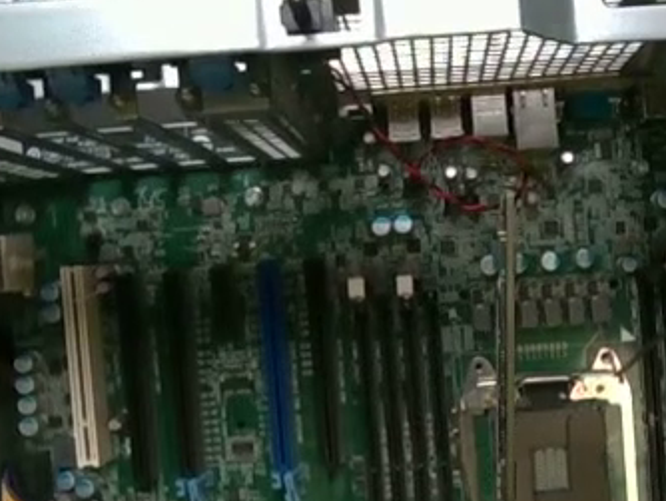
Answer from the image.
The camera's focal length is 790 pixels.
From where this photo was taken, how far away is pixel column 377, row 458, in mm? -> Pixel column 377, row 458 sits about 346 mm away.
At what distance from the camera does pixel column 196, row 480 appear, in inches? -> Somewhere near 14 in.
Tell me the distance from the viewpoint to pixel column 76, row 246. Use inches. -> Estimated at 14 in.
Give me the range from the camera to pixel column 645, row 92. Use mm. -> The depth is 313 mm.
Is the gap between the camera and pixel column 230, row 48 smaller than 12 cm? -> no
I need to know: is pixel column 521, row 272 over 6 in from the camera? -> yes
